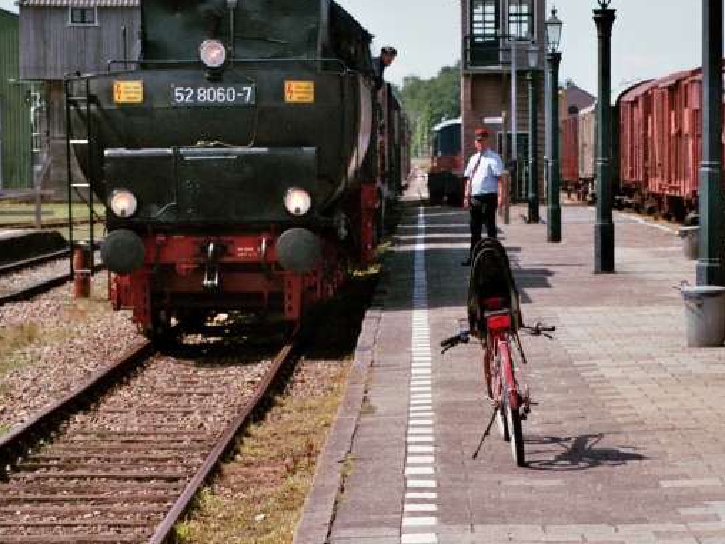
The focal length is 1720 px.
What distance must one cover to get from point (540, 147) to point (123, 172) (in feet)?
148

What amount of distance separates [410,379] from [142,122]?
4346 millimetres

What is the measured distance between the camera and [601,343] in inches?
525

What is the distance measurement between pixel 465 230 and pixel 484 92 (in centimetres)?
2799

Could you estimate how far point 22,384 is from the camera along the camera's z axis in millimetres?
13369

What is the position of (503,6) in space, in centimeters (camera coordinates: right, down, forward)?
(502, -947, 6140)

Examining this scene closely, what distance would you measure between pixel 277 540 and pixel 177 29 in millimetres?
9341

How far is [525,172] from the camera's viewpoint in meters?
53.0

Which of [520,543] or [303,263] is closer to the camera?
[520,543]

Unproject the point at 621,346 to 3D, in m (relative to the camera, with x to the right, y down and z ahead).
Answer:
(1.99, 0.57, 13.12)

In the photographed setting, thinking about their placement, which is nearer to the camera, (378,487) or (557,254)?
(378,487)

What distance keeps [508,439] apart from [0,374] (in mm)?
6223

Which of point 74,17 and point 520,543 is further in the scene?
point 74,17

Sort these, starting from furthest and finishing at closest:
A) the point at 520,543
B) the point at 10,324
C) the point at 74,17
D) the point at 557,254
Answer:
1. the point at 74,17
2. the point at 557,254
3. the point at 10,324
4. the point at 520,543

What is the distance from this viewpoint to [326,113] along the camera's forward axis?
14.8 meters

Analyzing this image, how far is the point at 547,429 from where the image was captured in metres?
9.53

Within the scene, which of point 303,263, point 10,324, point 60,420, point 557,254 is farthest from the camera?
point 557,254

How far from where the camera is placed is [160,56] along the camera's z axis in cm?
1642

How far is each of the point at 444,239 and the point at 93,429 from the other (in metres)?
19.0

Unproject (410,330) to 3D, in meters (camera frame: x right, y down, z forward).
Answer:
(0.41, 0.51, 14.83)

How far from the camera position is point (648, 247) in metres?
25.8

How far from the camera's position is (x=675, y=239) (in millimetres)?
27970

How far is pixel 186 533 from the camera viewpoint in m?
8.09
